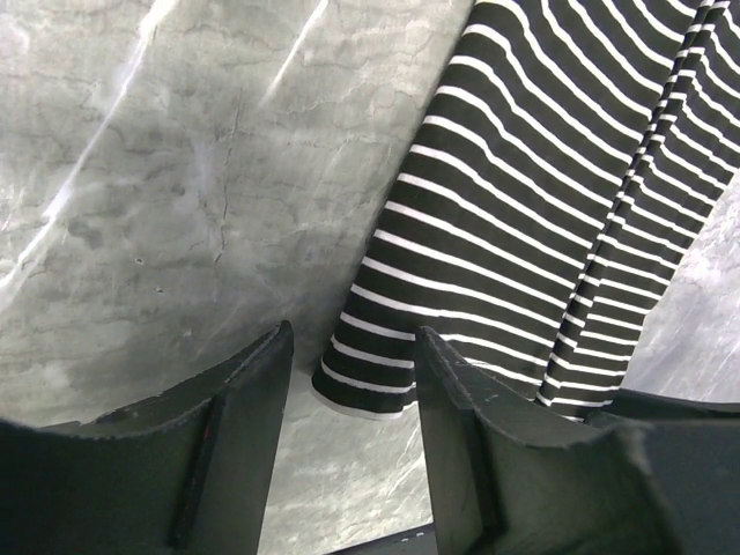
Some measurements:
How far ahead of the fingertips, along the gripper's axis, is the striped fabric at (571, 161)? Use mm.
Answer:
69 mm
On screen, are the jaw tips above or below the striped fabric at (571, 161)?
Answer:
below
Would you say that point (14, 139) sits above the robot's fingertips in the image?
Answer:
yes
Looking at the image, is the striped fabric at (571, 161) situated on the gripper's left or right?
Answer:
right
